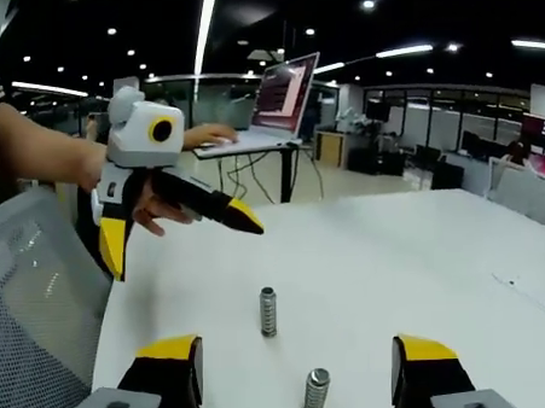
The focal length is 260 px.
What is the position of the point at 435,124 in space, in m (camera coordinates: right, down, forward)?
(3.235, -1.694, 4.255)

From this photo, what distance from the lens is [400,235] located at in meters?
0.475

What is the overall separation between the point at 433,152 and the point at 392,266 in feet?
15.926

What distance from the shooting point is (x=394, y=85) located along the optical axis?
474.3 cm

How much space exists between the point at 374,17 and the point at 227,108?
3438mm

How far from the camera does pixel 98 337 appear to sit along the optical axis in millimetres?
230

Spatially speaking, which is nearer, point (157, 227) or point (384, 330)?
point (384, 330)

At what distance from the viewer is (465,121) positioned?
12.167ft

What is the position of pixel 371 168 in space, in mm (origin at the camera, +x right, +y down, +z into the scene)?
(1926, -731, 4745)

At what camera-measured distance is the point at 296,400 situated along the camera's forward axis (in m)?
0.163

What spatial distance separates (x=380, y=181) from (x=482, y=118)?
2511mm

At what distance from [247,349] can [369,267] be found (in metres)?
0.231

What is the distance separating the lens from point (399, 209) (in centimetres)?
63.9

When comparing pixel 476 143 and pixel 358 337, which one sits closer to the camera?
pixel 358 337

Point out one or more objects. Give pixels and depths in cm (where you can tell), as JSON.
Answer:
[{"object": "spring", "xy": [270, 312], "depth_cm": 23.0}, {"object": "open laptop", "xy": [283, 95], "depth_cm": 70.7}, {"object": "mesh chair", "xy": [0, 342]}]

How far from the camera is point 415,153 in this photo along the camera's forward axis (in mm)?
4530

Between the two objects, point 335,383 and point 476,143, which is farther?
point 476,143

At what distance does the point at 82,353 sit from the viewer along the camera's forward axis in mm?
191
